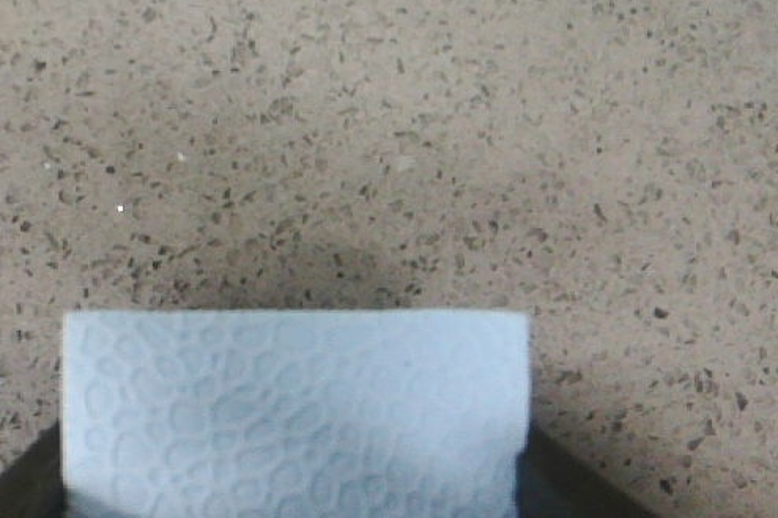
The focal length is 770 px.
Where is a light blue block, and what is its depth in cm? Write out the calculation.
Pixel: (292, 517)
Edge pixels: (66, 502), (514, 502)
Size in the image = 514 - 66 = 448 px
Actual size ≈ 5.4 cm
Depth = focal length · actual size / size in the image = 770 · 5.4 / 448 = 9.3 cm
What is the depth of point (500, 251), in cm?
16.6
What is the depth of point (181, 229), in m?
0.161
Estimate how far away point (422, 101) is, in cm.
17.2
